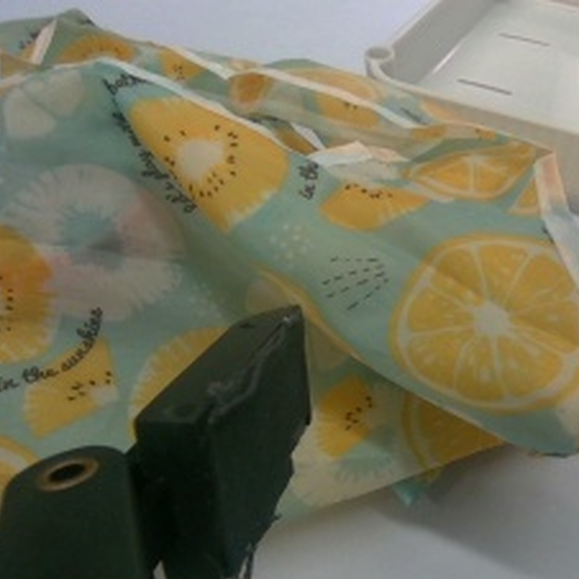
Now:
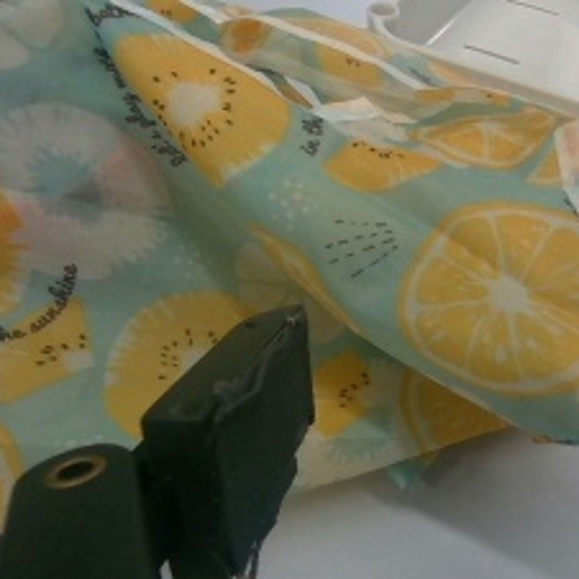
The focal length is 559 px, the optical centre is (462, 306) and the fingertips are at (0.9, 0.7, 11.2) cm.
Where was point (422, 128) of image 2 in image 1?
[414, 165]
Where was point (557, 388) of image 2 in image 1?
[537, 404]
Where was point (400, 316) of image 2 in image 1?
[394, 343]
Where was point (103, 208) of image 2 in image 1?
[124, 256]
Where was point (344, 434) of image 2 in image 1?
[350, 454]
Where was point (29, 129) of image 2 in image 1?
[57, 189]
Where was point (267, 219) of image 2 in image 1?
[270, 259]
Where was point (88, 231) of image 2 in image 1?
[111, 278]
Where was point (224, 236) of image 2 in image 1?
[233, 276]
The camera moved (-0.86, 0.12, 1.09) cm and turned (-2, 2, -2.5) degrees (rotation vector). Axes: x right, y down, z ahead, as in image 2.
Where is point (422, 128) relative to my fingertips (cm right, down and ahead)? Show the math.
Match in image 1: (414, 165)
Lens distortion: small
With the camera's turn undone = (414, 165) rotated by (2, -2, 2.5) degrees = (400, 141)
Disparity in x = 400 - 422 = -22 px
Pixels from centre = 400 - 462 = -62 px
Depth = (focal length * move right - pixels from centre * move ahead) / disparity = (559 * (-0.86) - (-62) * 1.09) / (-22) = (-480.74 - (-67.58)) / (-22) = -413.16 / (-22) = 18.8 cm
Right of the camera = (x - centre x) * depth / focal length = (422 - 462) * 18.8 / 559 = -1.3 cm
Down from the camera = (y - centre y) * depth / focal length = (128 - 306) * 18.8 / 559 = -6.0 cm
Offset = (right, down, depth) - fingertips = (-1.3, -6.0, 18.8) - (0.9, 0.7, 11.2) = (-2.2, -6.7, 7.6) cm
Would closing now pinch that exact spot? no
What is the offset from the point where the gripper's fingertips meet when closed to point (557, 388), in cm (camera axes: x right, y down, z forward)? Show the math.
Match in image 1: (537, 404)
Lens distortion: small
With the camera's turn undone = (537, 404) rotated by (2, -2, 2.5) degrees = (513, 386)
Disparity in x = 513 - 557 = -44 px
Pixels from centre = 513 - 462 = 51 px
Depth = (focal length * move right - pixels from centre * move ahead) / disparity = (559 * (-0.86) - 51 * 1.09) / (-44) = (-480.74 - 55.59) / (-44) = -536.33 / (-44) = 12.2 cm
Right of the camera = (x - centre x) * depth / focal length = (557 - 462) * 12.2 / 559 = 2.1 cm
Down from the camera = (y - centre y) * depth / focal length = (388 - 306) * 12.2 / 559 = 1.8 cm
Offset = (right, down, depth) - fingertips = (2.1, 1.8, 12.2) - (0.9, 0.7, 11.2) = (1.2, 1.1, 1.0) cm
Would closing now pinch that exact spot? maybe
